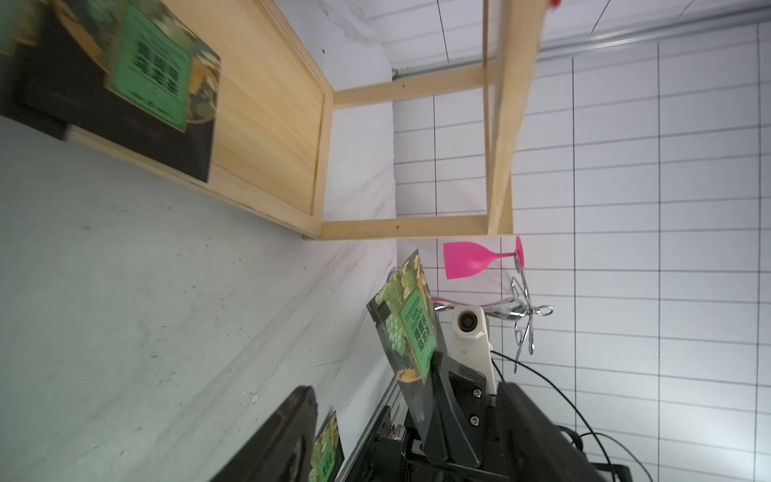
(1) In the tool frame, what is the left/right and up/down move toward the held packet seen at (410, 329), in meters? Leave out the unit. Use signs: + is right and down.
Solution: +0.007, +0.025
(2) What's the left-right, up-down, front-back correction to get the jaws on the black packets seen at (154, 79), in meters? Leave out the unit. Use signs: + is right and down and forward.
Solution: -0.136, -0.096, +0.110
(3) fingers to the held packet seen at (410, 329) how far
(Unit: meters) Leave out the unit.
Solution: 0.061
